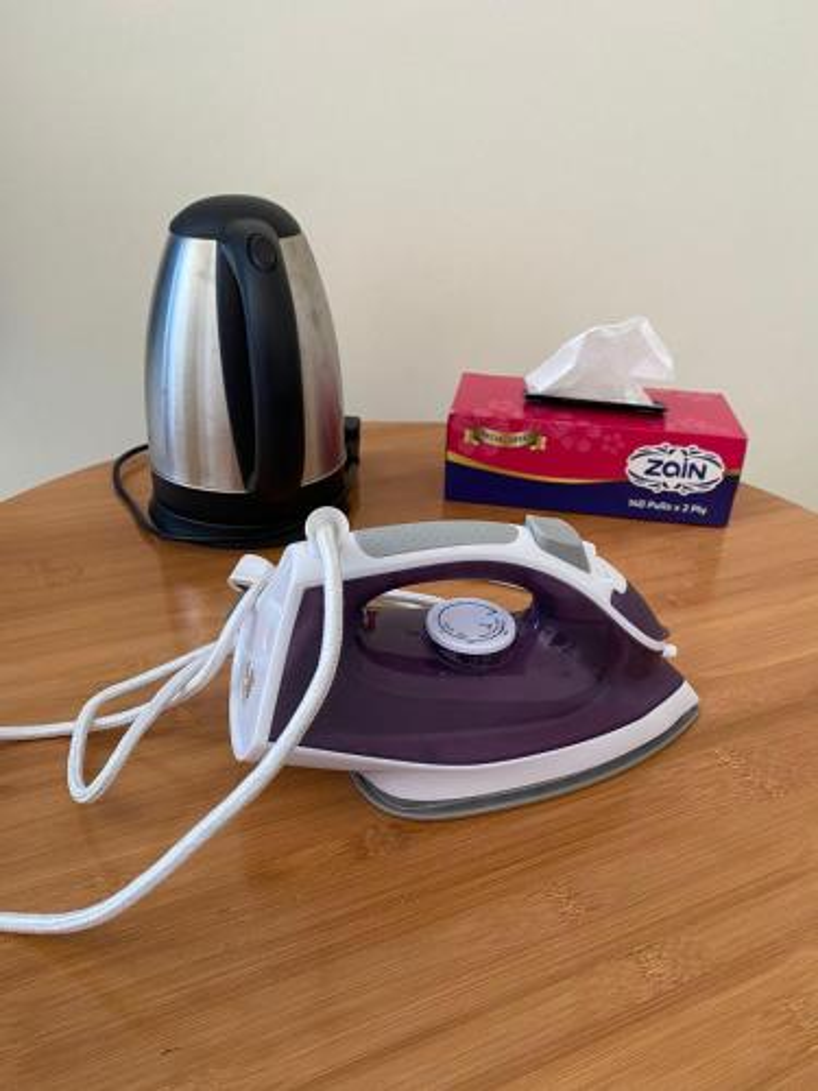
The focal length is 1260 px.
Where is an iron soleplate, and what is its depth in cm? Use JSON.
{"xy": [518, 793], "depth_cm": 68.5}
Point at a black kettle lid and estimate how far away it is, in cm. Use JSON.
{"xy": [227, 214], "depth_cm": 84.9}
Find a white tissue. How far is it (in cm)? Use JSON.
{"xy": [605, 365], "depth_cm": 98.8}
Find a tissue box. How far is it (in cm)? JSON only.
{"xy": [594, 454], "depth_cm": 95.7}
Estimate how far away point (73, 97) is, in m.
1.093
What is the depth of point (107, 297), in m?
1.197
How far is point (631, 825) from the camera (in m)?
0.675
